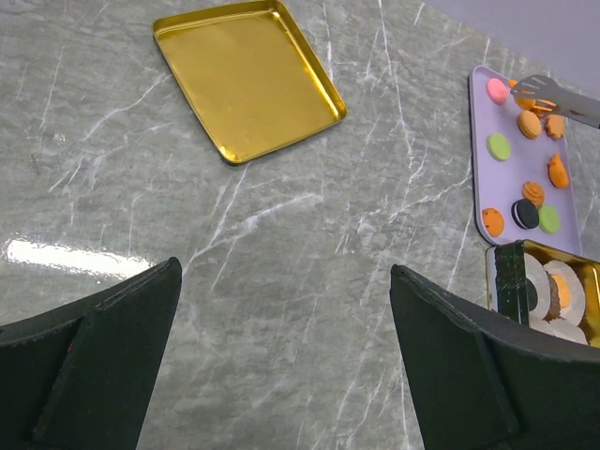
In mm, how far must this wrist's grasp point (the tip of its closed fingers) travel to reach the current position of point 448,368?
74

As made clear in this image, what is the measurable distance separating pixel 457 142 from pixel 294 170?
27.8cm

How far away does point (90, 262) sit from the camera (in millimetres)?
308

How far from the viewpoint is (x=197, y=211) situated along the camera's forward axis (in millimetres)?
356

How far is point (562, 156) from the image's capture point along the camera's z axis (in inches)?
25.26

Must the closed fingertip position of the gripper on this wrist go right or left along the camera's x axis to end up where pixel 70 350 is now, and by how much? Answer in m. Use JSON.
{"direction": "left", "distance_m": 0.044}

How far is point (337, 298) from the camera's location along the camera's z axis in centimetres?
39.3

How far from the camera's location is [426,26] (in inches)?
22.95

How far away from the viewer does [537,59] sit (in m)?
0.692

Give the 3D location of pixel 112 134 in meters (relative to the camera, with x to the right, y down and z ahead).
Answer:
(-0.174, -0.087, 0.342)

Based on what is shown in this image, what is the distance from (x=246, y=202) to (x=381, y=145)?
0.669 ft

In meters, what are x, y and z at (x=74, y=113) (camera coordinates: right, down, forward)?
(-0.205, -0.104, 0.333)

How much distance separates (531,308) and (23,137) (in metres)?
0.603

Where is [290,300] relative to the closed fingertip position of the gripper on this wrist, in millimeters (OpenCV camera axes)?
(-3, 56, 222)

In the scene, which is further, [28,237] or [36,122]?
[36,122]

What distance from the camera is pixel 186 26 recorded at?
1.326ft

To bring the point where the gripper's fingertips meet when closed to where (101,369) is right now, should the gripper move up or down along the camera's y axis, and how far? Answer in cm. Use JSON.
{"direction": "down", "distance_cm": 1.8}

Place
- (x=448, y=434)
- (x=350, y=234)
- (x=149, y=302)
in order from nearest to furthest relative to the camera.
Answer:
(x=448, y=434) → (x=149, y=302) → (x=350, y=234)

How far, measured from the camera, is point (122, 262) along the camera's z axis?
31.8 cm

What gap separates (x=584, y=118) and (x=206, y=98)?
20.28 inches

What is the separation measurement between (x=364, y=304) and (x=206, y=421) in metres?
0.195

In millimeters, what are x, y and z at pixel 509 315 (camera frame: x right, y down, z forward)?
(262, 109, 451)

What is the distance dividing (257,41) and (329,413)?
42.1cm

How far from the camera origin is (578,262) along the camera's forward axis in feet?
1.716

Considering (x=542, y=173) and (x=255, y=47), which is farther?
(x=542, y=173)

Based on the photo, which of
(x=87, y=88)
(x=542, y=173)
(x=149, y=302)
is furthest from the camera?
(x=542, y=173)

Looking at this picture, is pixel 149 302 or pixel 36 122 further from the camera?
pixel 36 122
